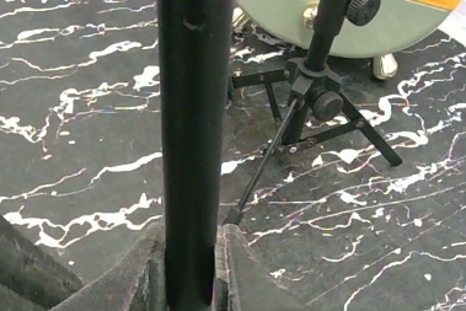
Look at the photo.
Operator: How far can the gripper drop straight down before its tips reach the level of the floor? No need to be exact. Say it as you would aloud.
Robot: Seven inches.
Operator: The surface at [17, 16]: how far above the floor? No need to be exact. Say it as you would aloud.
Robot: Zero inches.
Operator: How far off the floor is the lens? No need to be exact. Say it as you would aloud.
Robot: Twelve inches.
